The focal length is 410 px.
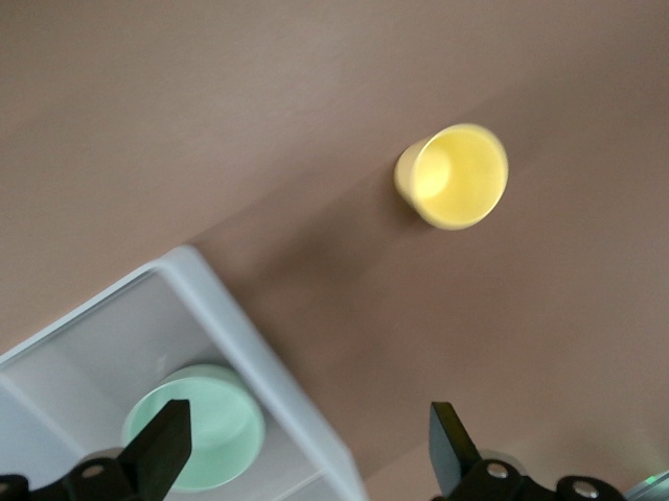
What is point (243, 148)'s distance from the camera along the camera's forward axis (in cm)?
35.2

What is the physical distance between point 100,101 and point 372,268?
27.6 centimetres

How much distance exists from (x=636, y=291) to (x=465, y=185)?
265 mm

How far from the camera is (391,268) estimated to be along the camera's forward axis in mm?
404

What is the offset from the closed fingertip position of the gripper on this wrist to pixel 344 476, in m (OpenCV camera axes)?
(0.016, 0.139, 0.201)

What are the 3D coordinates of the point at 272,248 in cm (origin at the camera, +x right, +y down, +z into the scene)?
(-6.1, -0.6, 38.0)

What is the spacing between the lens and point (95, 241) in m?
0.354

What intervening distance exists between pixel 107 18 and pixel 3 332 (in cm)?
28.7

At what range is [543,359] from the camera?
46.3 centimetres

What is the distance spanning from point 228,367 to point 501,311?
29.3cm

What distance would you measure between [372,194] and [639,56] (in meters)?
0.286

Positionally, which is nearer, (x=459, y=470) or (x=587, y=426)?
(x=459, y=470)

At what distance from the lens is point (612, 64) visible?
0.381 metres

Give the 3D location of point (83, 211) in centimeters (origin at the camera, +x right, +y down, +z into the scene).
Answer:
(-21.9, -3.8, 34.6)

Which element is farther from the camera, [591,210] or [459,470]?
[591,210]

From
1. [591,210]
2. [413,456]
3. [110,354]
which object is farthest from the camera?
[413,456]

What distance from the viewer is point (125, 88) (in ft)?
1.070

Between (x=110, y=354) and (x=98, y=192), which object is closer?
(x=98, y=192)

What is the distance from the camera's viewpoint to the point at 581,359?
471 mm

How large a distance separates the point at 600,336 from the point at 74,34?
59.5cm

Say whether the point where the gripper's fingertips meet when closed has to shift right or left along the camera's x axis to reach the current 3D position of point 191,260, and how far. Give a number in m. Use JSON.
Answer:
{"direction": "left", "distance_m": 0.115}

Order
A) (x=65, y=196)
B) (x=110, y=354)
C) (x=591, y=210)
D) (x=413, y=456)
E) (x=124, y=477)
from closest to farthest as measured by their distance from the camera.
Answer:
(x=124, y=477) → (x=65, y=196) → (x=110, y=354) → (x=591, y=210) → (x=413, y=456)

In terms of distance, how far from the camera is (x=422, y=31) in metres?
0.348

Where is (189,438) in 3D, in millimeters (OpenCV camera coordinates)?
(-55, 69, 151)

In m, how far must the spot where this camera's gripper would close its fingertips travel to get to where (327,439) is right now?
0.266

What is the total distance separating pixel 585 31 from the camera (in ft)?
1.210

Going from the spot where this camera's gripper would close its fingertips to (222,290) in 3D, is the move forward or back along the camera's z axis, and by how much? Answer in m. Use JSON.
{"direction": "forward", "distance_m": 0.210}
